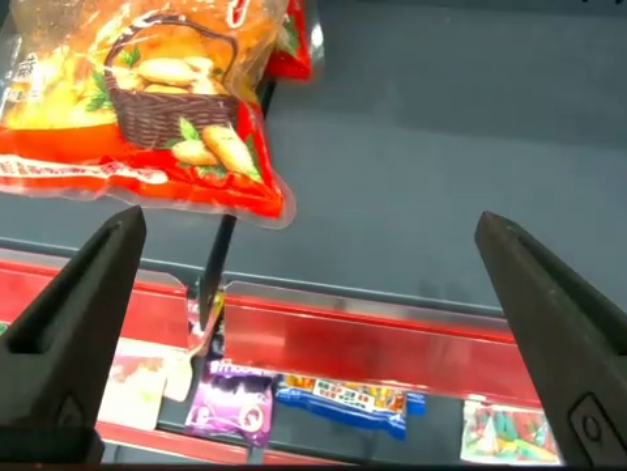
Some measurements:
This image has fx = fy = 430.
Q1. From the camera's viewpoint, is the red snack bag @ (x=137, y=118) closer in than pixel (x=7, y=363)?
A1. No.

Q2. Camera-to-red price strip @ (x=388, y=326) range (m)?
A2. Roughly 0.195 meters.

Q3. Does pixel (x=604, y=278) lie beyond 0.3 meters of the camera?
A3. No.

